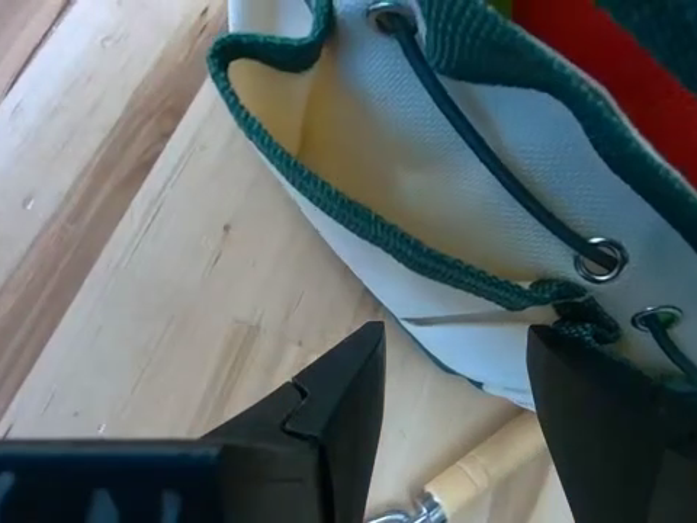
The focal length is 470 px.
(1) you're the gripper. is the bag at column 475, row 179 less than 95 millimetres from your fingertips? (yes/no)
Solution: Yes
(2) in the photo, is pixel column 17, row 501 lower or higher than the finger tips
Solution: Lower
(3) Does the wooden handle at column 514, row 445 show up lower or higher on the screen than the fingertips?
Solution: Lower
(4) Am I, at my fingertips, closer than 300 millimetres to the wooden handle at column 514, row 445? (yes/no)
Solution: Yes
